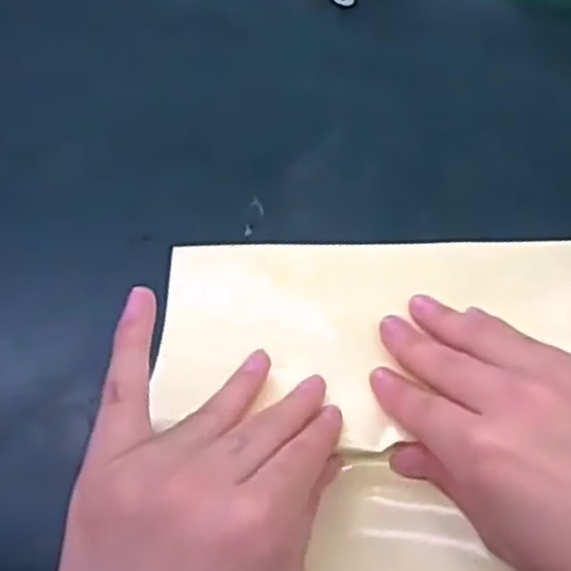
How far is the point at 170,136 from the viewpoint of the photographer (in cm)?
37.3

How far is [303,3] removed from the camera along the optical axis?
0.381 m

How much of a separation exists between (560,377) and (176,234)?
0.176 m

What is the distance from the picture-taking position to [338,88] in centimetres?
37.3

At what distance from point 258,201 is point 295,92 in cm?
5.8

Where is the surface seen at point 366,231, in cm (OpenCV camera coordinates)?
(3.6, -2.4, 35.2)

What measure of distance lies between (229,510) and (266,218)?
14.4 cm

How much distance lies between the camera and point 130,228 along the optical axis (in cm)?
36.4

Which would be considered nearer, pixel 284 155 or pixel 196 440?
pixel 196 440

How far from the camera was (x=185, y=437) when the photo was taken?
0.920 ft

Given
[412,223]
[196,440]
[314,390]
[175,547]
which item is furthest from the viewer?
[412,223]

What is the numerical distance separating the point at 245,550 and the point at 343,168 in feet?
0.576

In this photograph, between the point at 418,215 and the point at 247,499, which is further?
the point at 418,215

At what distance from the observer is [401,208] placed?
35.5 centimetres

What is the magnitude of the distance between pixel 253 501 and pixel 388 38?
22.7cm

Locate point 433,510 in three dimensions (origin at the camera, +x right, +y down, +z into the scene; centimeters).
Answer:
(5.6, 8.1, 30.8)

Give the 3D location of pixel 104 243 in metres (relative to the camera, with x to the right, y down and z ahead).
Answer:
(-0.075, -0.020, 0.364)

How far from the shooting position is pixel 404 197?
357 millimetres

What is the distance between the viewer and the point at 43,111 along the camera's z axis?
384 mm

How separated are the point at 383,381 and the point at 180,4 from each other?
0.206 m

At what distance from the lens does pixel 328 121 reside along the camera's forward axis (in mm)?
370

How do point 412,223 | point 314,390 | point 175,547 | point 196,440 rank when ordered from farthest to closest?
point 412,223 > point 314,390 > point 196,440 > point 175,547

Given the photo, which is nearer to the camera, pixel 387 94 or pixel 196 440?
pixel 196 440
